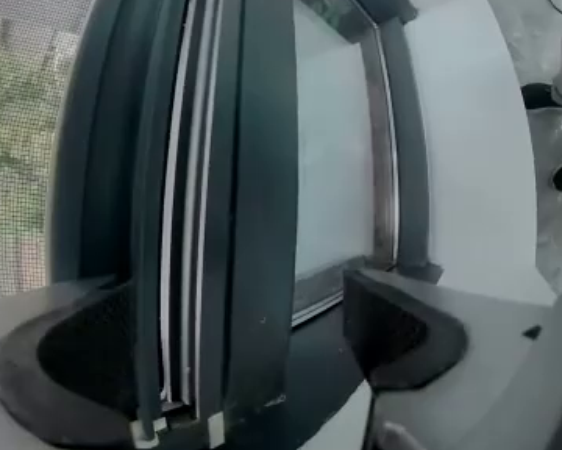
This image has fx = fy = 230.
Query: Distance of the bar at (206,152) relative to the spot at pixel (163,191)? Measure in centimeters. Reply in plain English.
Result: The segment joining the spot at pixel (163,191) and the bar at (206,152) has a length of 3.1 centimeters.
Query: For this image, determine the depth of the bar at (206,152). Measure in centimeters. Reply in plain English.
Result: The depth of the bar at (206,152) is 11.0 centimeters.
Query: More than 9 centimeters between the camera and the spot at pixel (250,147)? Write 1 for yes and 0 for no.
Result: 1
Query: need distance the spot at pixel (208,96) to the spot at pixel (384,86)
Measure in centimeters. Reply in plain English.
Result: From the spot at pixel (208,96) to the spot at pixel (384,86) it is 65.9 centimeters.
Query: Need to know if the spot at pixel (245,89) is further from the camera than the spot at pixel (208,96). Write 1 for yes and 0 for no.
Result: 1
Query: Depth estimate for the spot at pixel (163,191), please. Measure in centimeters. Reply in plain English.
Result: The range from the camera to the spot at pixel (163,191) is 11.2 centimeters.
